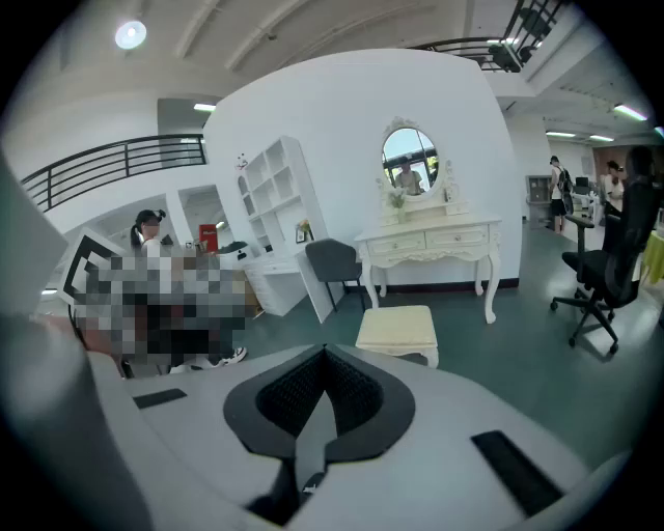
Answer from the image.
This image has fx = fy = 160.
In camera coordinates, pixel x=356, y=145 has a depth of 118.6 centimeters.
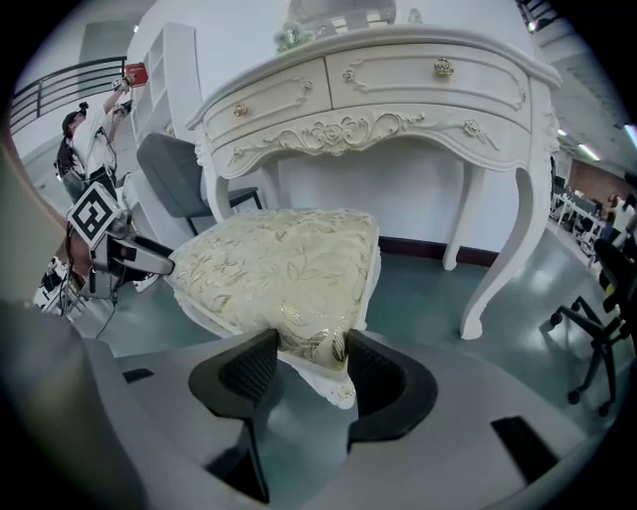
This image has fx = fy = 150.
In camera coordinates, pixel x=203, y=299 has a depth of 11.7 centimeters.
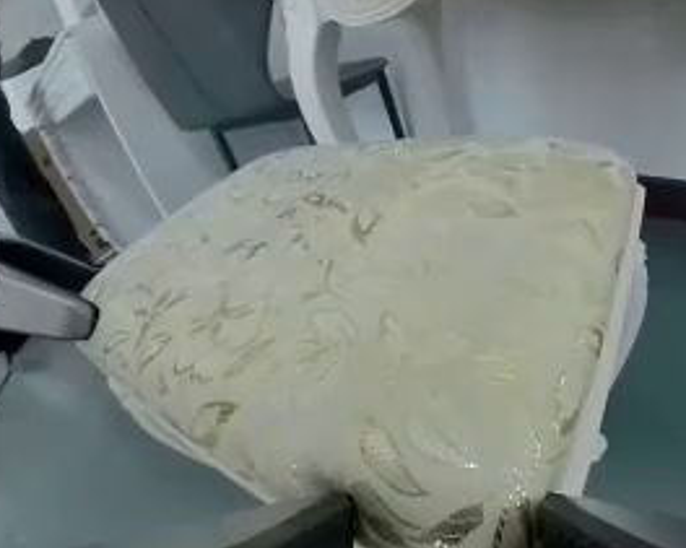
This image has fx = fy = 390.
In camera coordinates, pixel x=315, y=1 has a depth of 54.3 centimeters.
